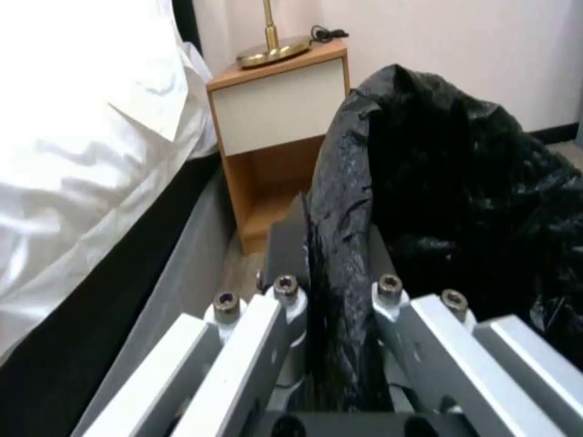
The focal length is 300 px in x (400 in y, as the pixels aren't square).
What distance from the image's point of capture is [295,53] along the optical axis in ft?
2.745

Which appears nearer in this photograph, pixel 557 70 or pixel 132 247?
pixel 132 247

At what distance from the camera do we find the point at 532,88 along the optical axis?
1.059 m

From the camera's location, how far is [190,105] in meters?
0.679

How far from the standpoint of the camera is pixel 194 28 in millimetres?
1059

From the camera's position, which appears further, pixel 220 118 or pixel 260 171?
pixel 260 171

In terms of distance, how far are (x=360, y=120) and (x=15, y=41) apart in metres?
0.530

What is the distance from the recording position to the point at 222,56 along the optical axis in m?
1.096

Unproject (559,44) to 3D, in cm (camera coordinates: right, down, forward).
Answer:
(91.6, -44.4, 100.2)

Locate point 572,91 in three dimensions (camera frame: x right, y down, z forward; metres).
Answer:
(1.009, -0.340, 1.051)

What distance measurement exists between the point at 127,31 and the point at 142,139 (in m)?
0.136

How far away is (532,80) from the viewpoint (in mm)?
1049

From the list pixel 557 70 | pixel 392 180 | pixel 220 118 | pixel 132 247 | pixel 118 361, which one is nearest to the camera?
pixel 392 180

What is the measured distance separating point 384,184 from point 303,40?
785mm

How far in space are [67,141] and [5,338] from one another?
0.192 meters

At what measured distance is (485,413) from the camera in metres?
0.057

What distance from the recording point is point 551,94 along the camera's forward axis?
1.062m

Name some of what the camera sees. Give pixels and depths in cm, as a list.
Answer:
- bag [339, 256]: 10.2 cm
